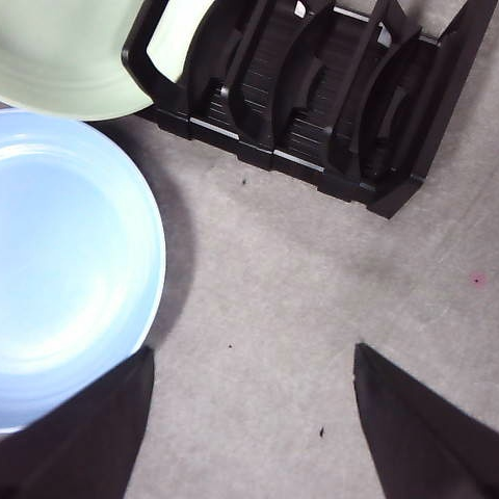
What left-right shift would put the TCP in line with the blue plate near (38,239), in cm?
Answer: From here, 14.0 centimetres to the left.
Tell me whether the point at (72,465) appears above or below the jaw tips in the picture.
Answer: The point at (72,465) appears below the jaw tips in the picture.
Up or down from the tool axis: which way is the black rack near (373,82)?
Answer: To aim directly at the black rack near (373,82), the end effector must shift, in its own frame, up.
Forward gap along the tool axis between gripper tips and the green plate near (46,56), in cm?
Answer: Still 19.4 centimetres.
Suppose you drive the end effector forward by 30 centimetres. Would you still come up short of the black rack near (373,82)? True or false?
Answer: false
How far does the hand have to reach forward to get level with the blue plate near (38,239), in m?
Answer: About 0.186 metres along the axis.
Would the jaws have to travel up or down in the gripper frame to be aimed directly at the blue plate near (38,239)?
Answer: For pointing at the blue plate near (38,239), the required vertical shift in the gripper's frame is down.
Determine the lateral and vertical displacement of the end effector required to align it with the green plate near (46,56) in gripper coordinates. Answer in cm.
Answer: Shift 12.1 centimetres to the left and 7.7 centimetres up.
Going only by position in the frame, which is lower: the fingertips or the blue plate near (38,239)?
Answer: The fingertips are lower in the frame.
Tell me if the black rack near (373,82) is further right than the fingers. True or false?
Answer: true
